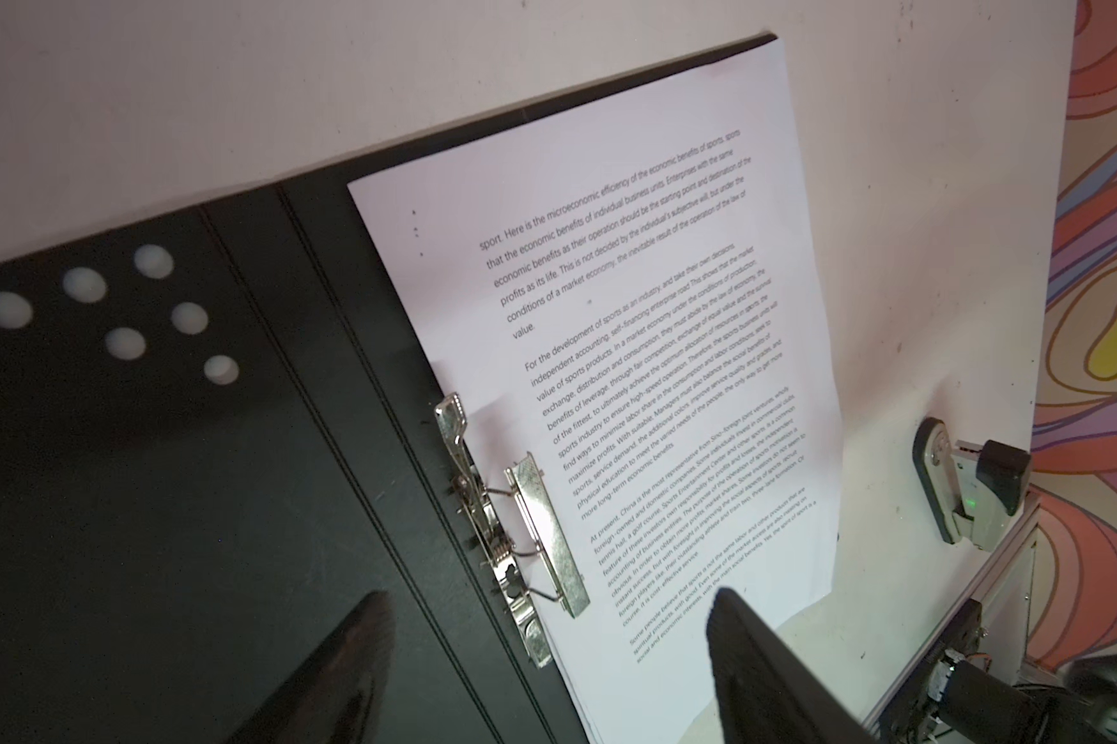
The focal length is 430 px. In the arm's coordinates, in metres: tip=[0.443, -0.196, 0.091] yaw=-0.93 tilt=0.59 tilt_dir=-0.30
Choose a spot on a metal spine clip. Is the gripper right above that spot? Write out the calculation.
Metal spine clip: pixel (524, 474)
Where the gripper would land: (441, 499)
Offset right in the image ≈ 0.032 m
Offset up in the image ≈ 0.006 m
Image right, in the arm's axes = (cos(yaw), sin(yaw)) = (cos(-0.93), sin(-0.93)) = (0.598, -0.802)
Image up, in the arm's axes = (-sin(yaw), cos(yaw)) = (0.802, 0.598)
Move = offset right · image right + offset up · image up = 0.032 · (0.598, -0.802) + 0.006 · (0.802, 0.598) = (0.024, -0.022) m
Goal = tip + move = (0.443, -0.196) + (0.024, -0.022) = (0.467, -0.218) m
Distance to move = √(0.024² + (-0.022)²) = 0.033 m
Lined up (within 0.02 m)? 0.033 ≥ 0.02, so no
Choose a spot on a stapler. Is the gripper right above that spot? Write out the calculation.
Stapler: pixel (972, 477)
Where the gripper would land: (441, 499)
Offset right in the image ≈ 0.426 m
Offset up in the image ≈ -0.057 m (as if seen from straight overhead; perspective puts the point's pixel above the landing spot)
Image right, in the arm's axes = (cos(yaw), sin(yaw)) = (cos(-0.93), sin(-0.93)) = (0.598, -0.802)
Image up, in the arm's axes = (-sin(yaw), cos(yaw)) = (0.802, 0.598)
Move = offset right · image right + offset up · image up = 0.426 · (0.598, -0.802) + (-0.057) · (0.802, 0.598) = (0.209, -0.376) m
Goal = tip + move = (0.443, -0.196) + (0.209, -0.376) = (0.652, -0.572) m
Distance to move = √(0.209² + (-0.376)²) = 0.430 m
Lined up (within 0.02 m)? 0.430 ≥ 0.02, so no
